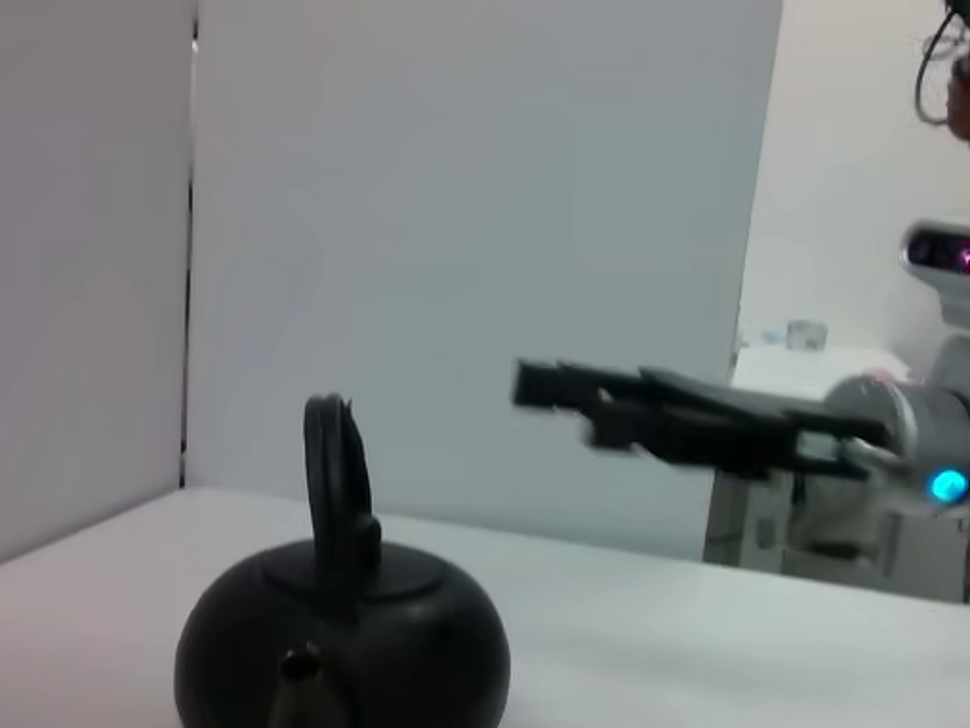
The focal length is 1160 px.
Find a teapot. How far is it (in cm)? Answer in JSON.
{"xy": [340, 666], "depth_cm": 41.2}
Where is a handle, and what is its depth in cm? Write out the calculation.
Location: (336, 471)
Edges: (331, 395), (351, 577)
Size in the image = sqrt((351 - 331)^2 + (577 - 395)^2) = 183 px
Actual size: about 6.9 cm
Distance from the camera = focal length * actual size / size in the image = 1160 * 6.9 / 183 = 43.7 cm
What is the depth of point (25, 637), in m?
0.595
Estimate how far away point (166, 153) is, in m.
0.799
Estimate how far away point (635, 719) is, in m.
0.567
